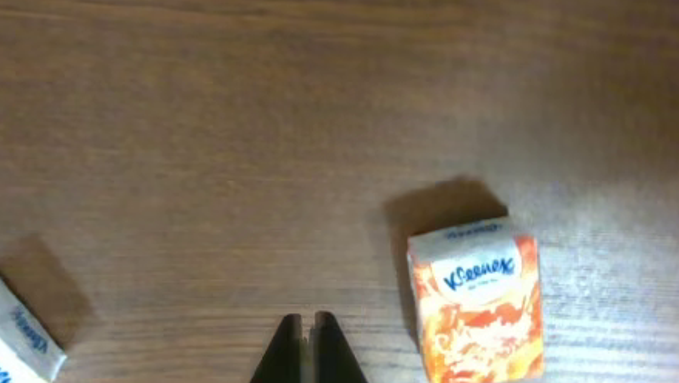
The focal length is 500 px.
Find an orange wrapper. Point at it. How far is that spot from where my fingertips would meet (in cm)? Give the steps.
Where the fingertips would meet: at (307, 340), depth: about 9.5 cm
Orange wrapper: at (474, 260), depth: about 21.2 cm
Ahead = object depth - fingertip depth = 21.2 - 9.5 = 11.7 cm
Right of the fingertips: about 7.0 cm
Down from the fingertips: about 0.8 cm
Straight-line distance = sqrt(ahead^2 + right^2 + down^2) = sqrt(11.7^2 + 7.0^2 + 0.8^2) = 13.7 cm
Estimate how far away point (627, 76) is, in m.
0.22
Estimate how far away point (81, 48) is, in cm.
19.4
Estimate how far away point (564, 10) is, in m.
0.20
